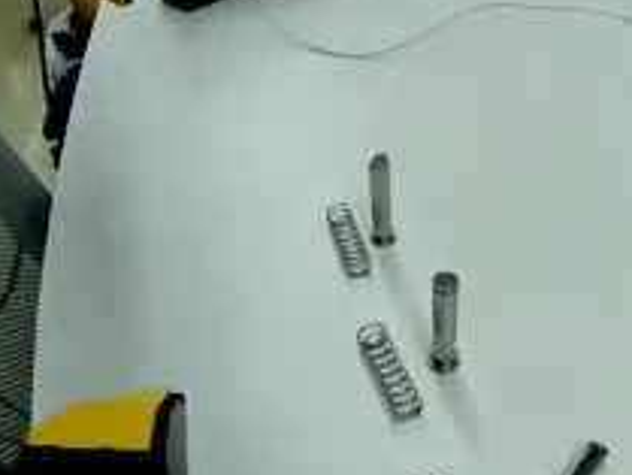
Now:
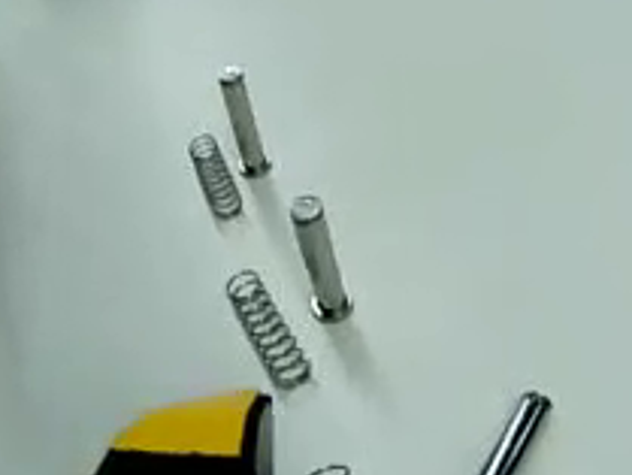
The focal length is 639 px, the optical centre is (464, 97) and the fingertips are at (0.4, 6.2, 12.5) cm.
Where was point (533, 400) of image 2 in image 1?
[593, 447]
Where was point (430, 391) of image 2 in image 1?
[514, 432]
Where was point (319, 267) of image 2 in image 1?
[443, 329]
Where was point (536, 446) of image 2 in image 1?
out of view
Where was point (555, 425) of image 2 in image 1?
[607, 468]
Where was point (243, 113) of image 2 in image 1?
[383, 192]
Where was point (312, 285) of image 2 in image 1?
[432, 341]
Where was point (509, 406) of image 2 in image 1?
[573, 450]
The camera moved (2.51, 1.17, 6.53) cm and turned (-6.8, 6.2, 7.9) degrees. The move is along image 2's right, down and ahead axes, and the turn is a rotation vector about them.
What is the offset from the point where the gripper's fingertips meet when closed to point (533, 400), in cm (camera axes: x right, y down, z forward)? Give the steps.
In image 1: (593, 447)
Lens distortion: too large to triangulate
Depth: about 19.9 cm
Right of the camera: about 2.4 cm
Down from the camera: about 10.3 cm
Offset = (right, down, depth) - fingertips = (2.4, 10.3, 19.9) - (0.4, 6.2, 12.5) = (2.0, 4.1, 7.4) cm
Is that point where the fingertips would close? no
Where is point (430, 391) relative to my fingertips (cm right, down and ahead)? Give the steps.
In image 1: (514, 432)
Lens distortion: too large to triangulate
Depth: about 21.1 cm
Right of the camera: about -1.2 cm
Down from the camera: about 10.5 cm
Offset = (right, down, depth) - fingertips = (-1.2, 10.5, 21.1) - (0.4, 6.2, 12.5) = (-1.6, 4.3, 8.6) cm
Is that point where the fingertips would close? no
